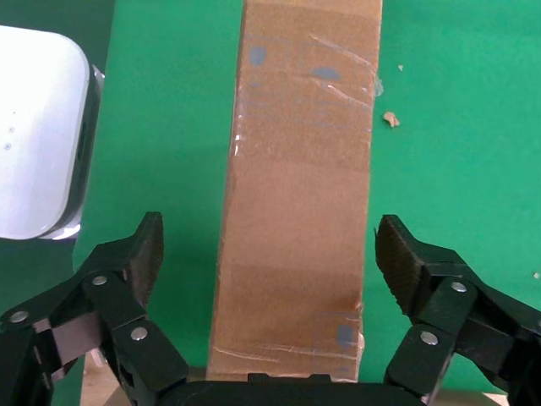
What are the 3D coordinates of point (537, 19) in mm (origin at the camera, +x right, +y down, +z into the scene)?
(275, -190, 397)

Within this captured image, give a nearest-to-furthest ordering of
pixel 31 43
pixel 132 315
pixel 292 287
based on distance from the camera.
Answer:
pixel 132 315, pixel 292 287, pixel 31 43

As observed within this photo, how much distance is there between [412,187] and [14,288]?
117.5cm

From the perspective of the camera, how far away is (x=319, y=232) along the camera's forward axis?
0.141m

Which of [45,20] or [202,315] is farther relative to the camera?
[45,20]

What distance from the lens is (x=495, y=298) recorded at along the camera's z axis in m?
0.106

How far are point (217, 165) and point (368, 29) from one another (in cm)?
22.8

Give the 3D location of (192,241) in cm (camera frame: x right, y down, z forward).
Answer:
(-7.5, 3.7, 34.7)

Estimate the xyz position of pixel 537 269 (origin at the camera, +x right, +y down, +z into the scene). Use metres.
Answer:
(0.258, 0.064, 0.369)

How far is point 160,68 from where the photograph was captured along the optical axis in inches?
14.32

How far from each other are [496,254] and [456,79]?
7.08 inches

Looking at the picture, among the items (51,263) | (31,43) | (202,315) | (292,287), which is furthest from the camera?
(51,263)

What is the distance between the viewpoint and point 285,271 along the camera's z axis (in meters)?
0.139

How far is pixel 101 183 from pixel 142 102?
0.090 m

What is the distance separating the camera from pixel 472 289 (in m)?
0.107

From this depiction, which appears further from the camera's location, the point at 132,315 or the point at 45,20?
the point at 45,20

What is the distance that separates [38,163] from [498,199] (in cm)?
53.2

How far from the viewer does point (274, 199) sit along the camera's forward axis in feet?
0.466

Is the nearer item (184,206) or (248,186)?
(248,186)

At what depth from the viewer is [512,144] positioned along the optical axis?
38.1 centimetres

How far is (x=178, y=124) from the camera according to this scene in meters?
0.359

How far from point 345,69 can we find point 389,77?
0.266 metres

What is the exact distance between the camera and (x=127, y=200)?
1.142ft
